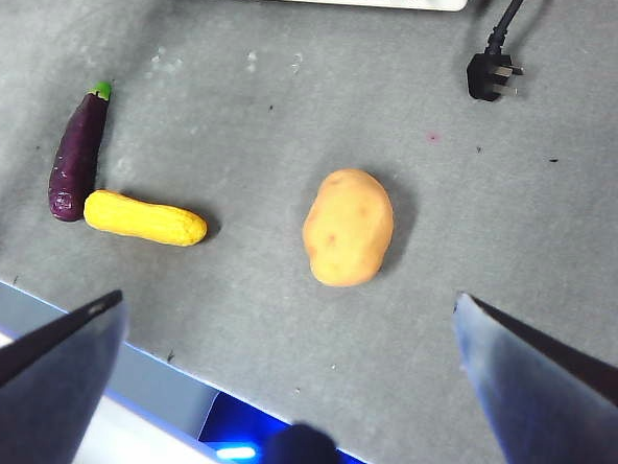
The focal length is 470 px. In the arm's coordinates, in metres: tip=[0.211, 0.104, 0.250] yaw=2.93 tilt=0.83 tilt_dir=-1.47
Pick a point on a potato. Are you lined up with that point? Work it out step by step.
Potato: pixel (347, 227)
Going straight down, the gripper lands at: (396, 374)
Offset right in the image ≈ -0.019 m
Offset up in the image ≈ 0.094 m
Image right, in the arm's axes = (cos(yaw), sin(yaw)) = (cos(2.93), sin(2.93)) = (-0.978, 0.210)
Image up, in the arm's axes = (-sin(yaw), cos(yaw)) = (-0.210, -0.978)
Move = offset right · image right + offset up · image up = -0.019 · (-0.978, 0.210) + 0.094 · (-0.210, -0.978) = (-0.001, -0.096) m
Goal = tip + move = (0.211, 0.104) + (-0.001, -0.096) = (0.210, 0.008) m
Distance to move = √((-0.001)² + (-0.096)²) = 0.096 m
Lined up (within 0.02 m)? 0.096 ≥ 0.02, so no
